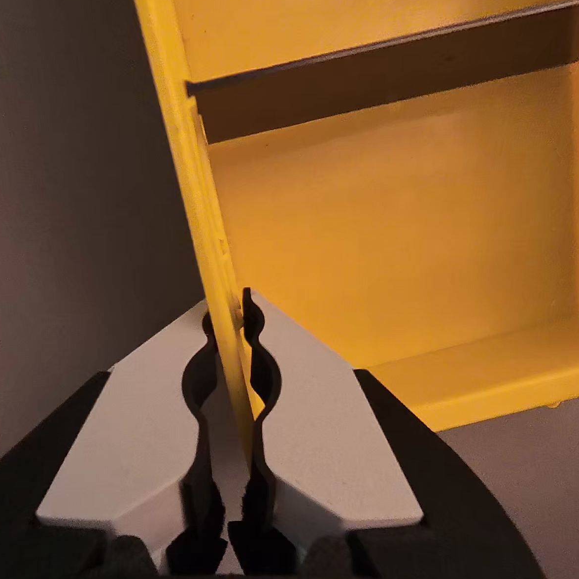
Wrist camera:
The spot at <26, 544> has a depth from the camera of five centimetres.
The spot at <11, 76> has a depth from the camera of seventeen centimetres.
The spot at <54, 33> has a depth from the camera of eighteen centimetres.
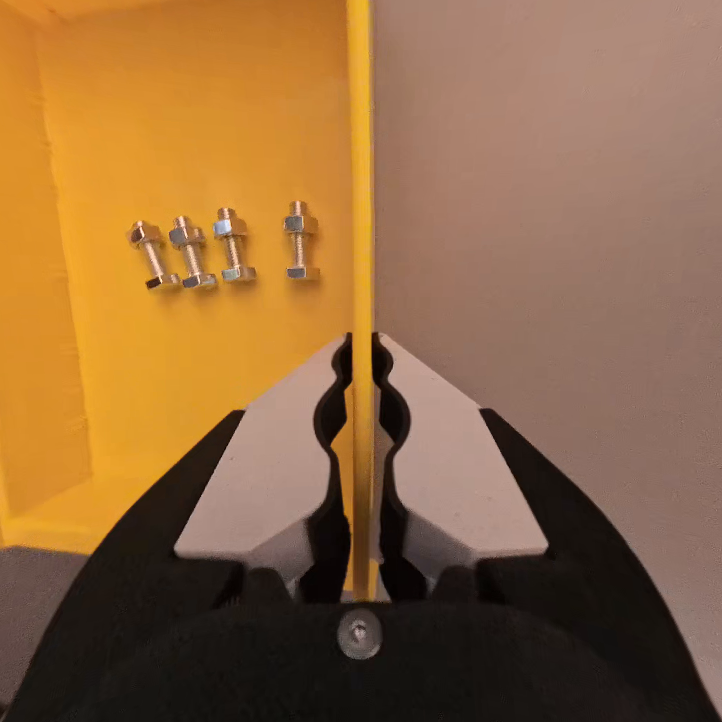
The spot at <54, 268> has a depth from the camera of twenty-two centimetres.
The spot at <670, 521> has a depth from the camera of nineteen centimetres.
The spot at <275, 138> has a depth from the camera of nineteen centimetres.
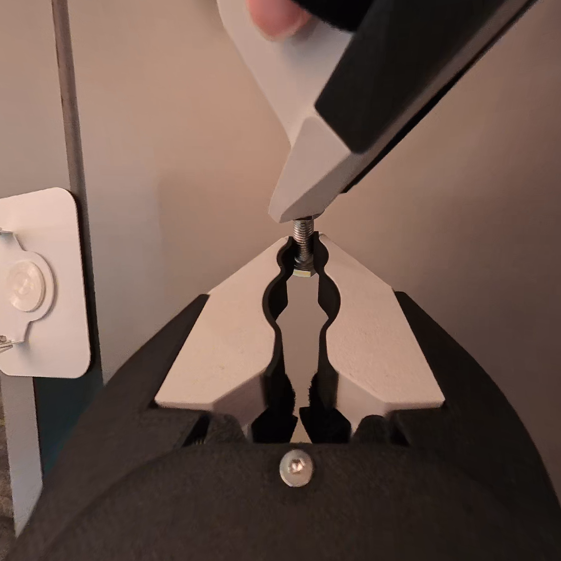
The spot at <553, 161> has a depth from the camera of nineteen centimetres.
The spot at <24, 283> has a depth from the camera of thirty-eight centimetres.
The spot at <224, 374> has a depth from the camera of seven centimetres.
